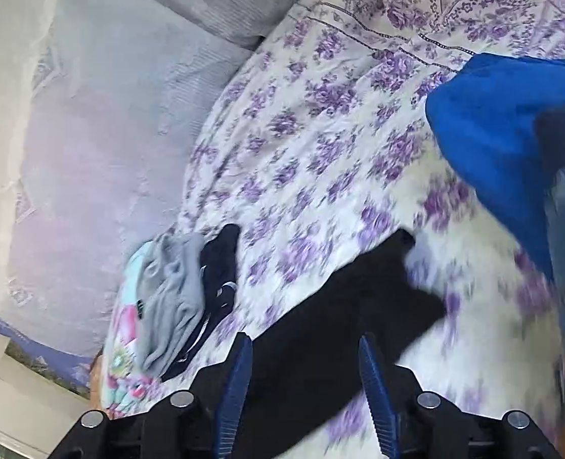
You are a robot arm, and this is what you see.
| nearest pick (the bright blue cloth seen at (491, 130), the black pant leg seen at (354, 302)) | the bright blue cloth |
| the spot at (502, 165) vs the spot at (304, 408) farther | the spot at (304, 408) |
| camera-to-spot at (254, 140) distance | 54.7 cm |
